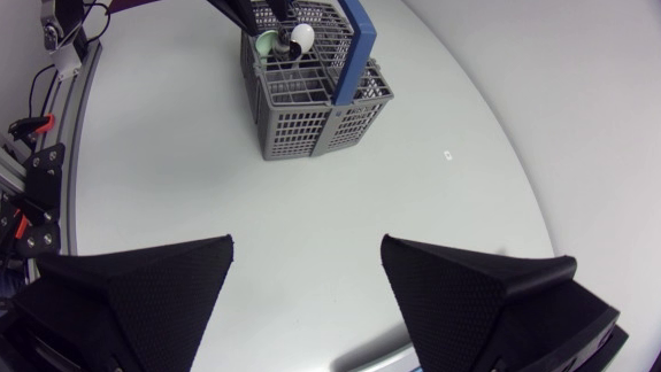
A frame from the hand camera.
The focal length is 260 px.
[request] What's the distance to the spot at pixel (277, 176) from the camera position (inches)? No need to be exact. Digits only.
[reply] 13
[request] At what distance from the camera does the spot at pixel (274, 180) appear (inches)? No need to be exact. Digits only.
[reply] 13
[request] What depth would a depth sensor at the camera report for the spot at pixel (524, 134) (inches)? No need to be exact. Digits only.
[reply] 20
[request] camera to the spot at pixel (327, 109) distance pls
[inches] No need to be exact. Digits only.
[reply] 10
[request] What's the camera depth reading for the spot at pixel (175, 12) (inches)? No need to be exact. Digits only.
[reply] 16
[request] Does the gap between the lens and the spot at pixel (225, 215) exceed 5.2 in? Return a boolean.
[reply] True
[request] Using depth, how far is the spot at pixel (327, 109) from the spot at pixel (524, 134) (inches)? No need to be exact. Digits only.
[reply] 22
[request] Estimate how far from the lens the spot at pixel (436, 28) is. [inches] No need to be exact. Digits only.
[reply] 26
